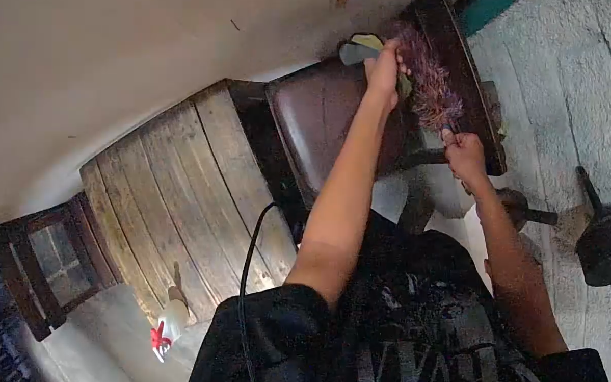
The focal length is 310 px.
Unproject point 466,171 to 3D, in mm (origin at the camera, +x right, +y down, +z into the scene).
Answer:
(260, -31, 460)

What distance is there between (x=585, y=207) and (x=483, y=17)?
1.963 ft

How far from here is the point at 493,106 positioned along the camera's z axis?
2.347ft

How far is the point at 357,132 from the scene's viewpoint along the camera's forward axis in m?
0.423

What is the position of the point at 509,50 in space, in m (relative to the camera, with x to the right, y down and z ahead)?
(0.537, -0.383, 0.648)

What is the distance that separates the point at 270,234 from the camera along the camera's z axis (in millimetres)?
831

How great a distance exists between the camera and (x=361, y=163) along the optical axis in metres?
0.409

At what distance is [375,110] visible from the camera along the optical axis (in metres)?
0.434

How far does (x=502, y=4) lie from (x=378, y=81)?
50.3cm

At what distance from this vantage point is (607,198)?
43.8 cm

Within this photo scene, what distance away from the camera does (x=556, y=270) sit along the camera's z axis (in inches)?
28.82

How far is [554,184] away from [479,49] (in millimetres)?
495

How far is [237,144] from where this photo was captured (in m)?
0.789

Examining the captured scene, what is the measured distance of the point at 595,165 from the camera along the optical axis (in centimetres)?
45.7

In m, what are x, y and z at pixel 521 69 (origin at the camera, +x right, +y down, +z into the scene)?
(0.563, -0.326, 0.640)
